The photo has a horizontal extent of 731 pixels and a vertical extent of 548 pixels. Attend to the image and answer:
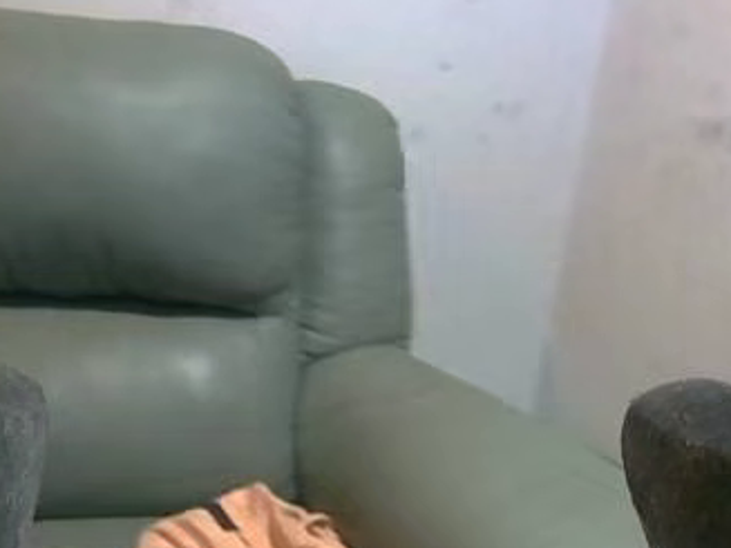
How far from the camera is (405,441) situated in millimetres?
935

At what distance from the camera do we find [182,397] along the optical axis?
100.5 cm

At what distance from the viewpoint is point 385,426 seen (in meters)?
0.968

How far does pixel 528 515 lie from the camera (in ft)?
2.692

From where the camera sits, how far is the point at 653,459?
0.318ft

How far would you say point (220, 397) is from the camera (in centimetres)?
102.4

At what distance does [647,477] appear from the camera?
0.099 meters

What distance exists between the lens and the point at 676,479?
0.092m

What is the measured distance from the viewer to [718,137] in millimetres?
1233

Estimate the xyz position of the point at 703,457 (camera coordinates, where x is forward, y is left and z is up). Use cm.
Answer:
(8.7, -3.1, -1.7)
